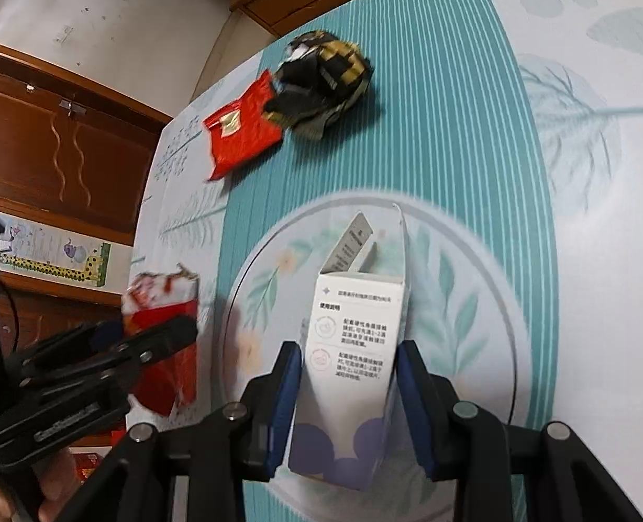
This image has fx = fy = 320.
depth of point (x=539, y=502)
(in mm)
About 45 mm.
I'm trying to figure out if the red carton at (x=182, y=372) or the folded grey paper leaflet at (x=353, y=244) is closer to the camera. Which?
The folded grey paper leaflet.
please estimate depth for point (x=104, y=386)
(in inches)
About 3.9 in.
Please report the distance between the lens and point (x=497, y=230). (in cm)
About 12.3 cm.
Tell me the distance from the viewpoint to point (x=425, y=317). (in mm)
About 137 mm.
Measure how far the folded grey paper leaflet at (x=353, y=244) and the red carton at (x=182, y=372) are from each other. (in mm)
About 131 mm.
